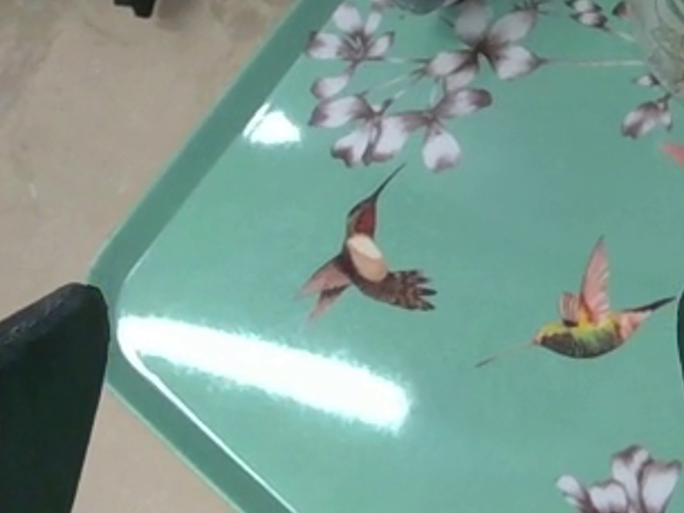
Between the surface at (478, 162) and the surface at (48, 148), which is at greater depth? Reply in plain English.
The surface at (48, 148), it's more distant.
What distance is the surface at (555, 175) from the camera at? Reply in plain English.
Roughly 416 mm from the viewpoint.
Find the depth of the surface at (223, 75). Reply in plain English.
Depth: 483 mm.
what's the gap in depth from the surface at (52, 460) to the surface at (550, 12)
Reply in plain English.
Approximately 302 mm.
